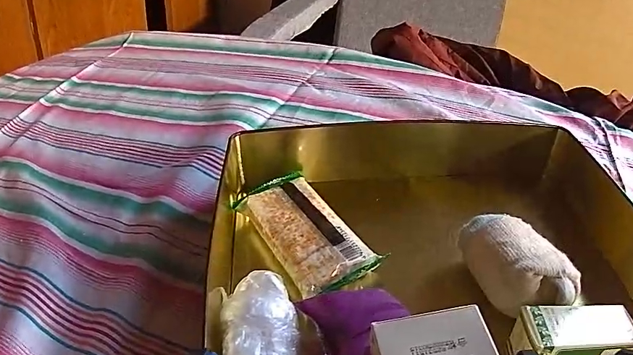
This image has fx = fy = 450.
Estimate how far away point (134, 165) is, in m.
0.354
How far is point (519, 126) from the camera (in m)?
0.341
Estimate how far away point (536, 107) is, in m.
0.486
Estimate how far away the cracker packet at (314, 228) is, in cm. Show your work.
True size ~ 4.9 cm
Opposite edges: (276, 258), (335, 213)
Apparent size = sqrt((335 - 276)**2 + (258 - 213)**2) = 74 px
Distance from the camera = focal length * true size / apparent size = 450 * 4.9 / 74 = 29.8 cm
